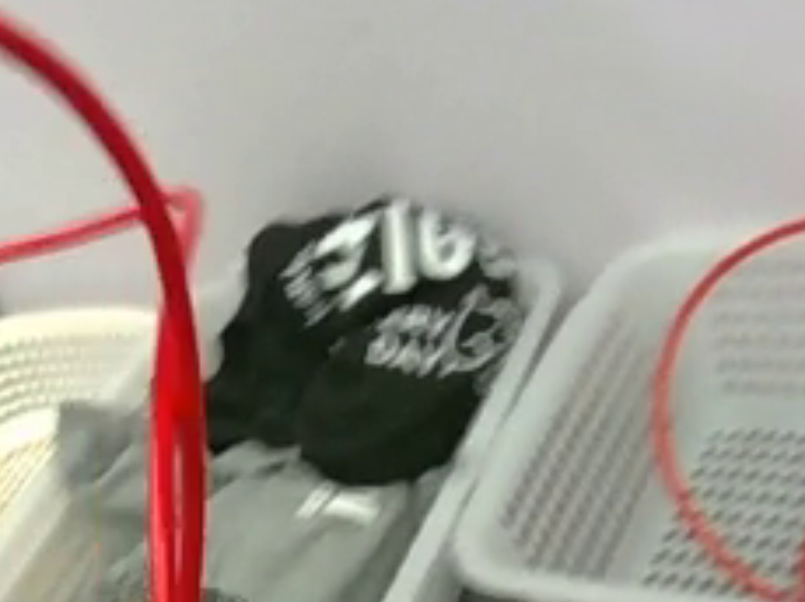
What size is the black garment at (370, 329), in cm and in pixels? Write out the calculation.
Real size ≈ 15.0 cm
Opposite edges: (327, 473), (409, 205)
Size in the image = √((409 - 327)² + (473 - 205)²) = 280 px
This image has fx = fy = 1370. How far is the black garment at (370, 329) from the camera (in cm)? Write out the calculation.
Distance from the camera = focal length · real size / size in the image = 1370 · 15.0 / 280 = 73.4 cm
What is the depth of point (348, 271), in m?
0.74
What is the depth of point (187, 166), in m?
0.87
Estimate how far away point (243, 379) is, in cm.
80.5
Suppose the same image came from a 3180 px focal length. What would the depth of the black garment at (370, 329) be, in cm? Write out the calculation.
Distance from the camera = focal length · real size / size in the image = 3180 · 15.0 / 280 = 170.4 cm
